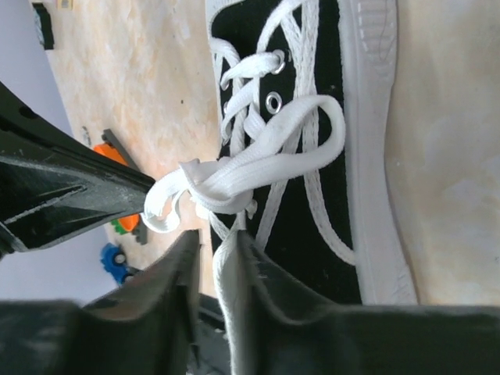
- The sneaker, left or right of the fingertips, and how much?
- right 3.2 cm
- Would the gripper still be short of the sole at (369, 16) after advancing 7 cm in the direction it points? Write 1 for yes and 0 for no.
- 0
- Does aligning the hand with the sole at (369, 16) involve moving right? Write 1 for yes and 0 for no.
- 1
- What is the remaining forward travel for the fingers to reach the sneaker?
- about 3.4 cm
